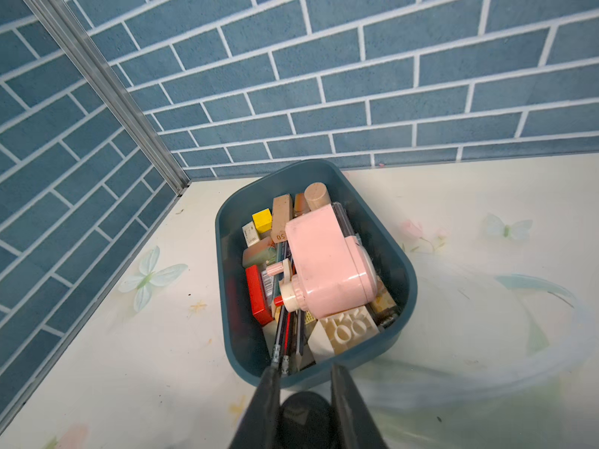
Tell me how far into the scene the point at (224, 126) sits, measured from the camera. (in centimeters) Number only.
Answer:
46.3
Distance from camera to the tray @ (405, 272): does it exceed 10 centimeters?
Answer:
Yes.
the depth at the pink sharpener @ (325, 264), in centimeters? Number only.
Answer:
21.4
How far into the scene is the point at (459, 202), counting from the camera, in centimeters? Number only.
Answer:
30.9
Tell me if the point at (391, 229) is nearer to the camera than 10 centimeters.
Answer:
No.
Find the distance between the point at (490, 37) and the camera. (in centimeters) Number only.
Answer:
28.0
